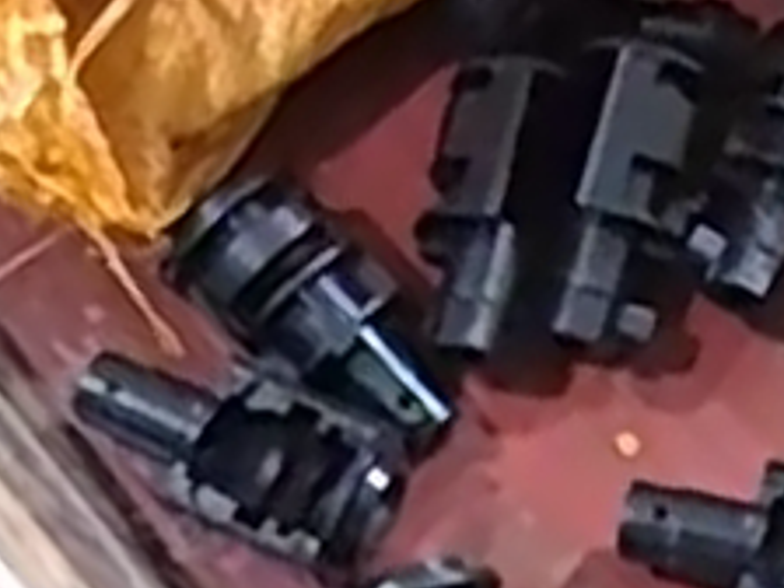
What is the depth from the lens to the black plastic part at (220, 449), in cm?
34.0
